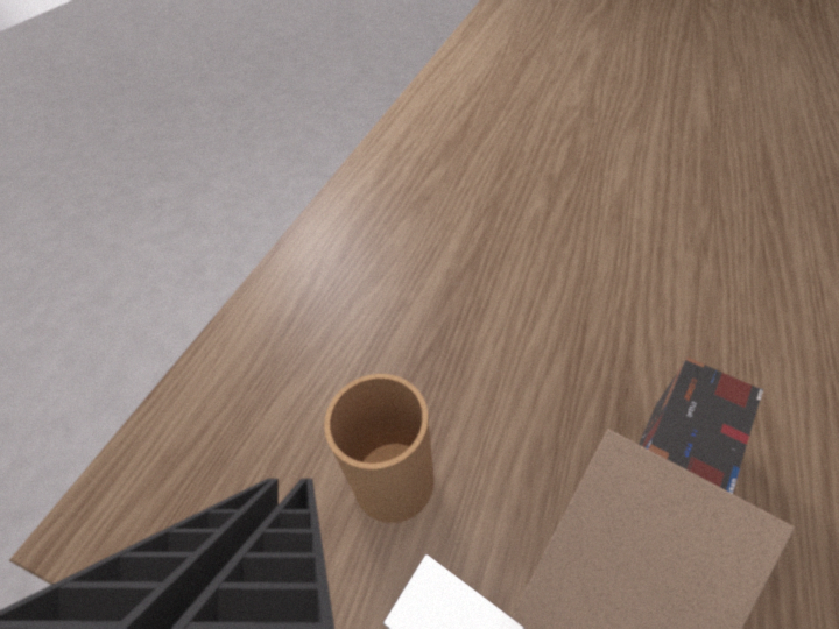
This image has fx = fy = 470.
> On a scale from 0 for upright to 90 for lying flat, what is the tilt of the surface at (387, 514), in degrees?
About 0 deg
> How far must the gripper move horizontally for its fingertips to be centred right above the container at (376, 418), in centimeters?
About 8.7 centimetres
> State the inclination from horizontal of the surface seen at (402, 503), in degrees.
About 90 deg
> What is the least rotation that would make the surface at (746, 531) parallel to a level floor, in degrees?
About 34 deg
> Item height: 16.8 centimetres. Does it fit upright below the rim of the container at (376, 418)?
No
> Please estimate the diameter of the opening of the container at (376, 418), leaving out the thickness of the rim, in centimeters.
About 5.6 centimetres
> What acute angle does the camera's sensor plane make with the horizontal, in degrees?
About 40 deg
